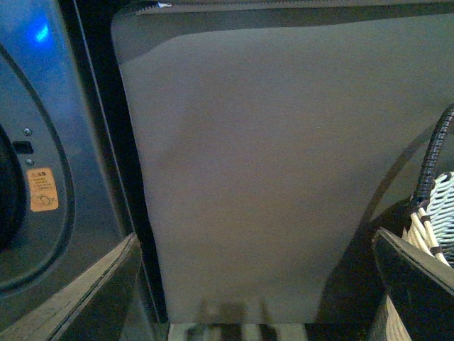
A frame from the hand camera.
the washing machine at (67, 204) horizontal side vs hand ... left
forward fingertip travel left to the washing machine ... 21.7 cm
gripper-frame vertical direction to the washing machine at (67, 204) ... down
